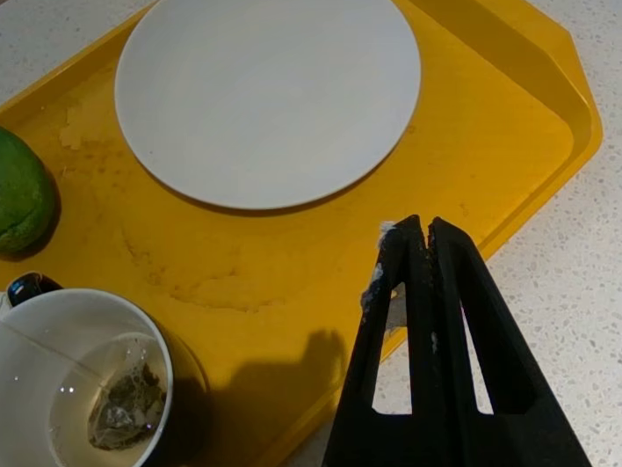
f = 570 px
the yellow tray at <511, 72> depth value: 39.8 cm
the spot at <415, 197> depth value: 36.8 cm
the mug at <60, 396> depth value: 28.3 cm
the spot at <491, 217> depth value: 35.8 cm
